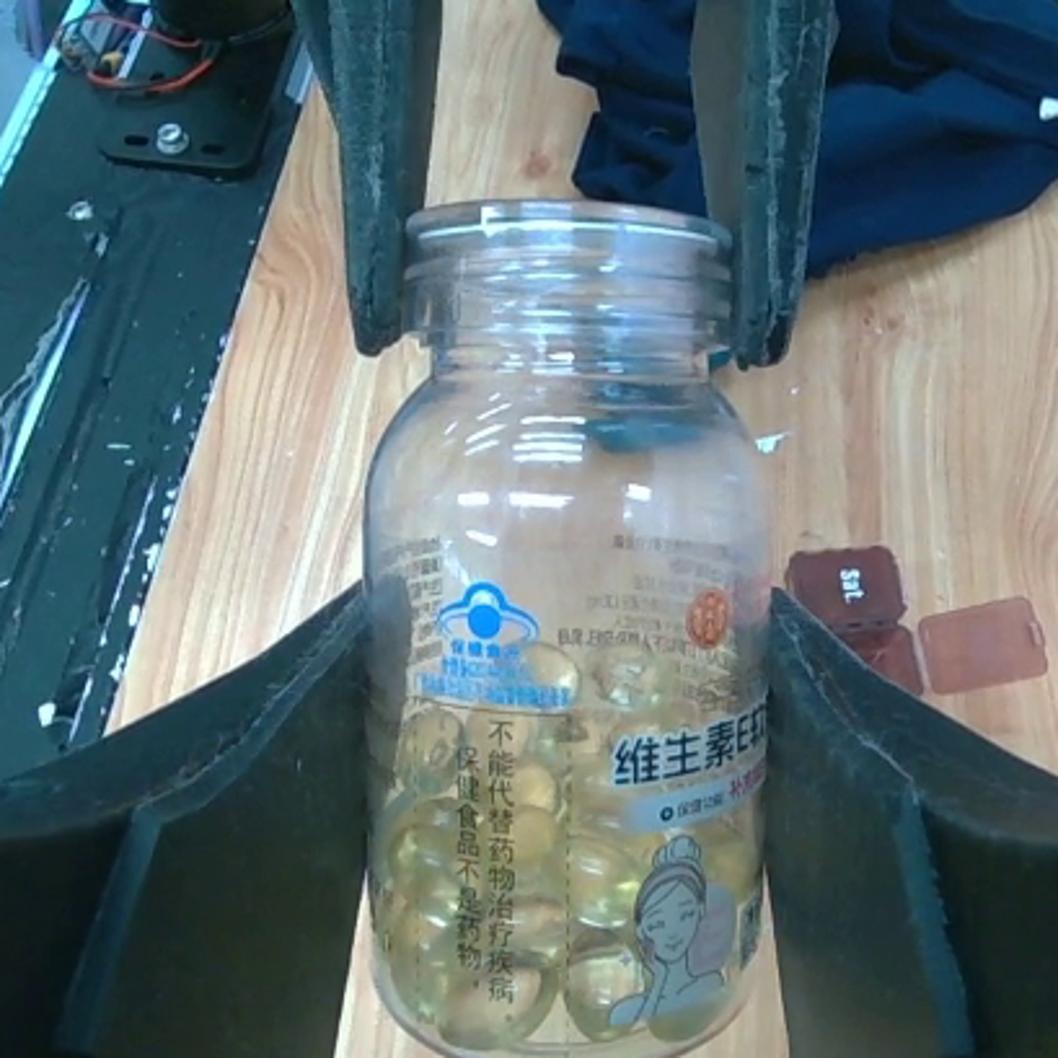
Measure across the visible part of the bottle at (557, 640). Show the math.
Physical span: about 4.5 cm
Endpoints: (371, 640), (764, 640)
Span in the image = 764 - 371 = 393 px
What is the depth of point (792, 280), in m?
0.11
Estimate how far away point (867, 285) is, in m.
0.45
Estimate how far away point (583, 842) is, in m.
0.10
